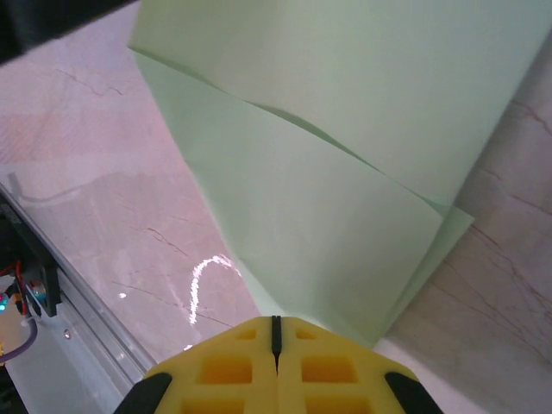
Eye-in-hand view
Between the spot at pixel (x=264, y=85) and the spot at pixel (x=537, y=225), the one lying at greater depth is the spot at pixel (x=264, y=85).
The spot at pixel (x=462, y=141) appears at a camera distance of 0.072 metres.
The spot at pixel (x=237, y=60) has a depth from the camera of 0.107 metres.
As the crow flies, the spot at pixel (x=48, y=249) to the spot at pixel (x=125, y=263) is 0.160 metres.
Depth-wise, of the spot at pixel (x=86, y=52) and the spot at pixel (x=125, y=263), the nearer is the spot at pixel (x=86, y=52).
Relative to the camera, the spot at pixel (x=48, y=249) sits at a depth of 0.311 metres.
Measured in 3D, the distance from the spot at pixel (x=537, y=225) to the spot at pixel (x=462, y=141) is 0.022 metres.
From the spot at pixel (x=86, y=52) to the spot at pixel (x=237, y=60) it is 0.109 metres.
